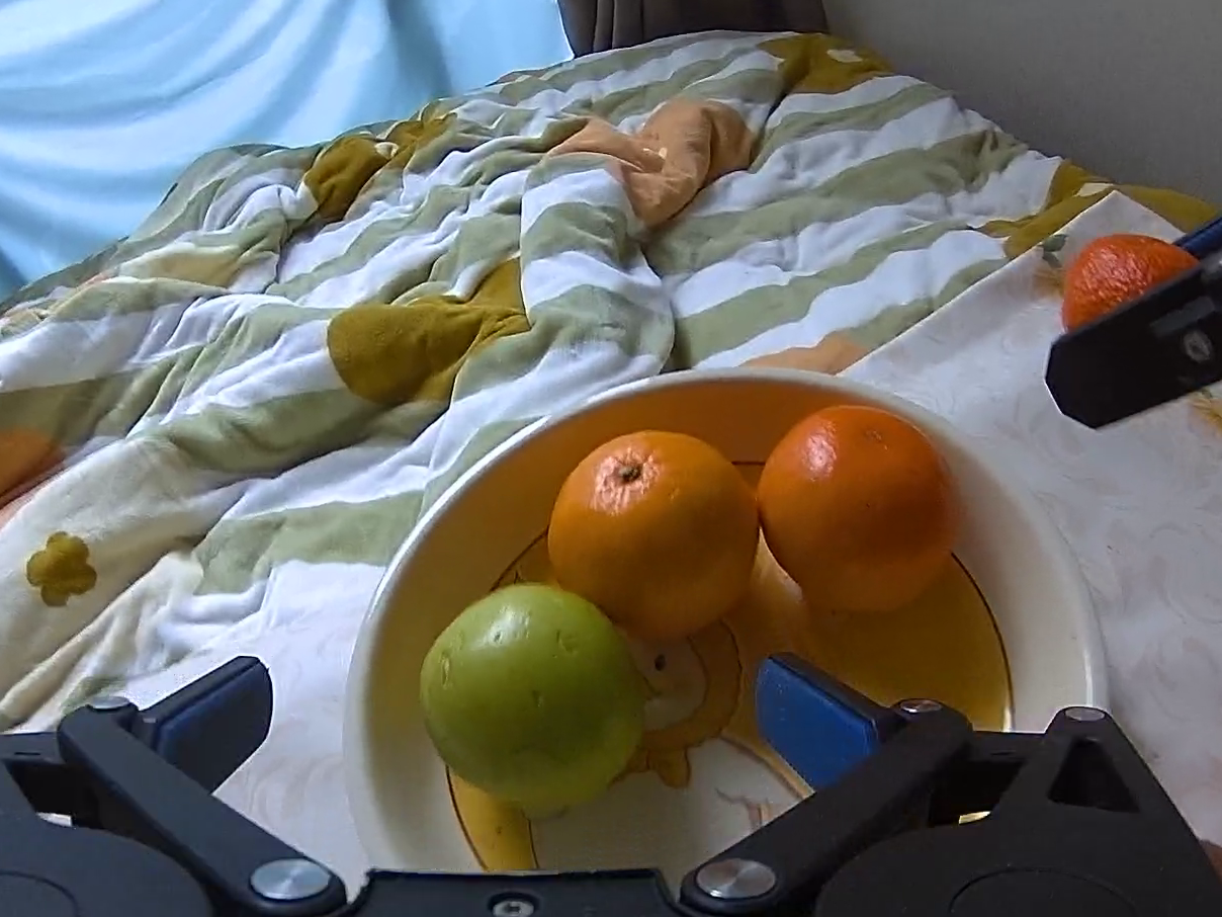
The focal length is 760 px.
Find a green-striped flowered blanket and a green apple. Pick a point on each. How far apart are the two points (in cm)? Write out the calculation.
Green-striped flowered blanket: at (173, 462), depth ~ 59.2 cm
Green apple: at (527, 685), depth ~ 16.4 cm
Difference across the image ~ 29.7 cm
Depth difference = 59.2 - 16.4 = 42.8 cm
Distance = sqrt(difference across the image**2 + depth difference**2) = sqrt(29.7**2 + 42.8**2) = 52.1 cm
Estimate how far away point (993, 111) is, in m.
0.798
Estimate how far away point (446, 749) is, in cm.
17.1
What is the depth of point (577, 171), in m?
0.686
